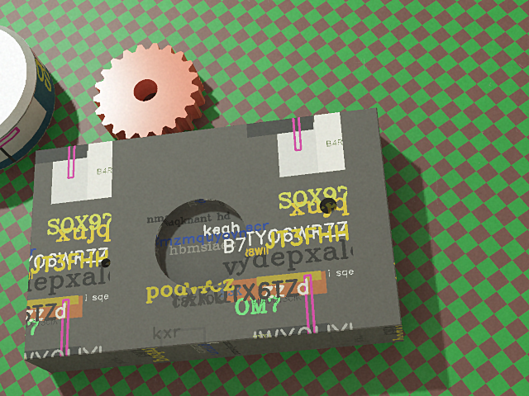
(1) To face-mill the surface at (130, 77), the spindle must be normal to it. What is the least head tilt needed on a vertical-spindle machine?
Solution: Approximately 0 deg.
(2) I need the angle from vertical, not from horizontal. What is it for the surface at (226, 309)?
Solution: Approximately 90 deg.
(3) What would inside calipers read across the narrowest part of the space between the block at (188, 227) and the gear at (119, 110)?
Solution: Approximately 0.8 cm.
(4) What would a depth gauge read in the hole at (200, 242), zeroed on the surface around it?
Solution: Approximately 0.7 cm.
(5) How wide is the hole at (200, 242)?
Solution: Approximately 4.7 cm.
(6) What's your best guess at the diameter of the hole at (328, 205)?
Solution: Approximately 0.8 cm.
